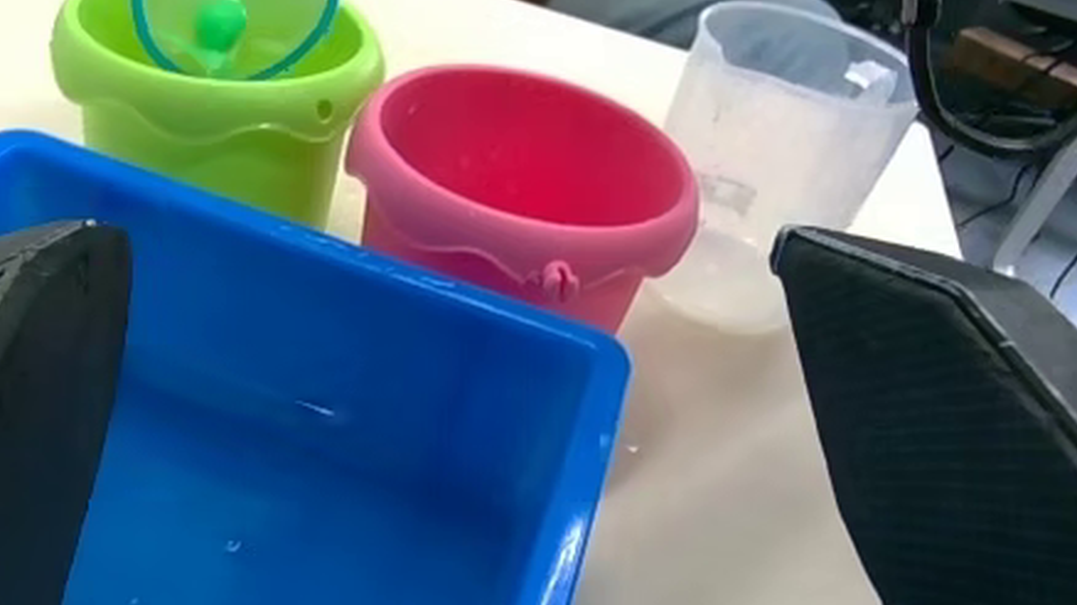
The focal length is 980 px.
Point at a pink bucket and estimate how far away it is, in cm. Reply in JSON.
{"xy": [515, 183], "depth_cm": 37.4}
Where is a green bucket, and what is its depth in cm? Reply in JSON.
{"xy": [259, 143], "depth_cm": 32.5}
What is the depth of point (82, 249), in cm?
8.3
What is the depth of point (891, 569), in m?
0.079
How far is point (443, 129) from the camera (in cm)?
35.4
